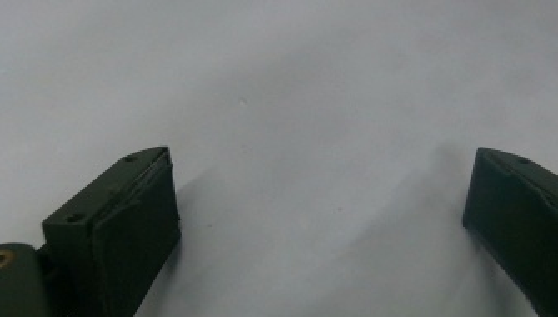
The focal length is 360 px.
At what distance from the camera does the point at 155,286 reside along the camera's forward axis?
9.2 cm

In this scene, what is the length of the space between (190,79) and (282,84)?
1.20 inches

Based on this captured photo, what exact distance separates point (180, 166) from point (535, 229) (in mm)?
90

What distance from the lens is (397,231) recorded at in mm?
97

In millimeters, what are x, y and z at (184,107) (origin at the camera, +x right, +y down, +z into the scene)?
(-30, -16, 117)

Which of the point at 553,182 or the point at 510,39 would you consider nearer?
the point at 553,182

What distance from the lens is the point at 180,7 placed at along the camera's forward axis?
0.455 ft

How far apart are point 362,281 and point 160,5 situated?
4.74 inches

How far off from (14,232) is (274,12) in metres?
0.108

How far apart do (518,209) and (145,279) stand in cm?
7.9

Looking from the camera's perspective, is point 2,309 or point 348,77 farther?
point 348,77

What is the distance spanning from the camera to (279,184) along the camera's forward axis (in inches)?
4.10

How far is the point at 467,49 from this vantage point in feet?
0.413

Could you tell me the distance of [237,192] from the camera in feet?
0.339

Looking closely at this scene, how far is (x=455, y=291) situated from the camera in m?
0.089

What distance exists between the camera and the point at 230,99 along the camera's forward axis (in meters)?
0.118

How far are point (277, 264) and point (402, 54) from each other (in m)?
0.084

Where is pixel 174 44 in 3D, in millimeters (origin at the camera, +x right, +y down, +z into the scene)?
(-37, -40, 130)

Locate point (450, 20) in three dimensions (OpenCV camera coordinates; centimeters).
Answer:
(6.4, -5.1, 13.3)

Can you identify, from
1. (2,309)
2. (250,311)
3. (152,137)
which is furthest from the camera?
(152,137)

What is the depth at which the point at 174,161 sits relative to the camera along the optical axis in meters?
0.109

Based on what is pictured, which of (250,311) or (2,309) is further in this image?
(250,311)

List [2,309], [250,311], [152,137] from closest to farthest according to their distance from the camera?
[2,309] < [250,311] < [152,137]
